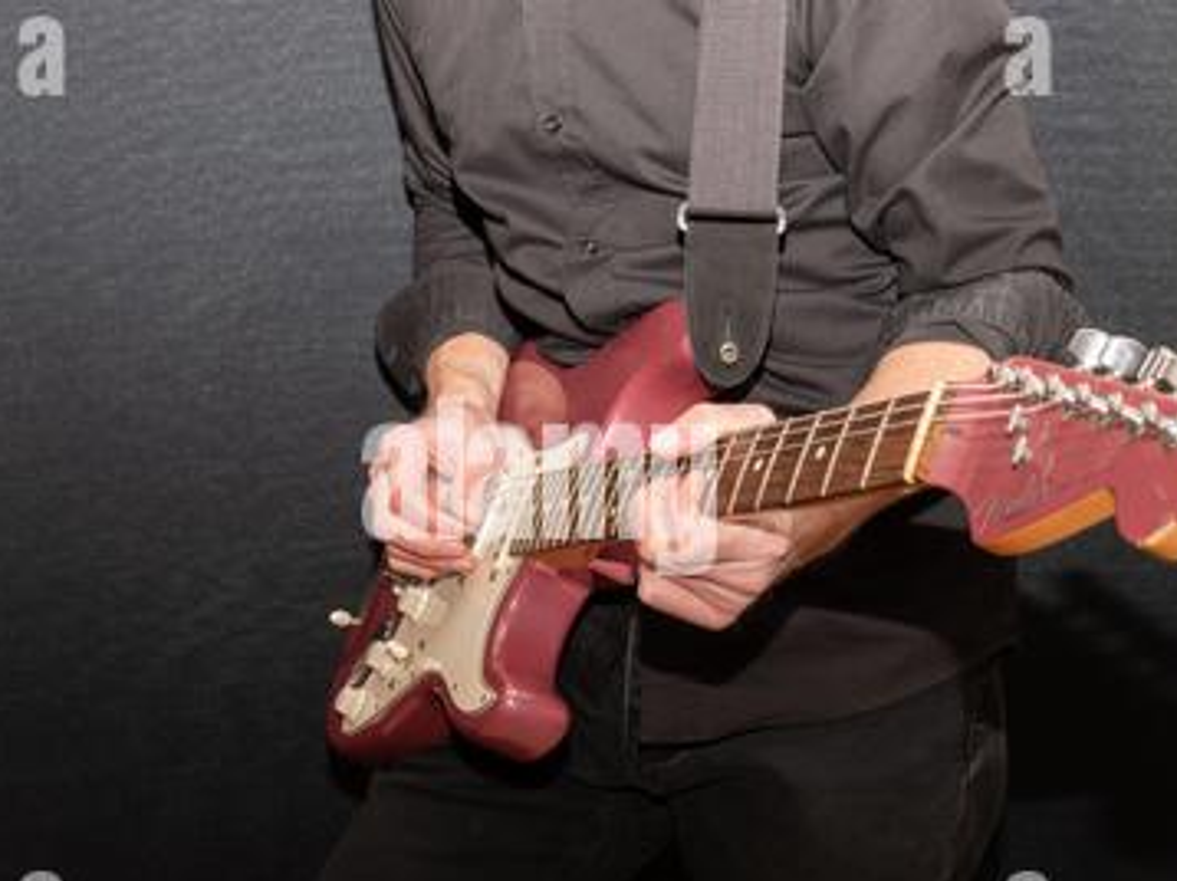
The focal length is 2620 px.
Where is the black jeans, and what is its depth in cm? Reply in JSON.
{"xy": [728, 813], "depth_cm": 199.0}
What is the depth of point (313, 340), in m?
2.556
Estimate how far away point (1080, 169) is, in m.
2.416
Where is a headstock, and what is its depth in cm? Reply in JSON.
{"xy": [1103, 445], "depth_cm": 154.1}
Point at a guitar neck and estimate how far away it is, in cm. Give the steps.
Position in the image: (724, 475)
Edges: (484, 527), (928, 432)
Apparent size = √((928 − 484)² + (527 − 432)²) = 454 px
True size ≈ 30.5 cm
Depth = focal length × true size / apparent size = 2620 × 30.5 / 454 = 176.0 cm
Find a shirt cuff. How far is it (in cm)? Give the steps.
Position in the image: (994, 317)
Edges: (886, 323), (1086, 313)
Apparent size = √((1086 − 886)² + (323 − 313)²) = 200 px
True size ≈ 13.7 cm
Depth = focal length × true size / apparent size = 2620 × 13.7 / 200 = 179.5 cm
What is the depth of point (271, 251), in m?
2.524
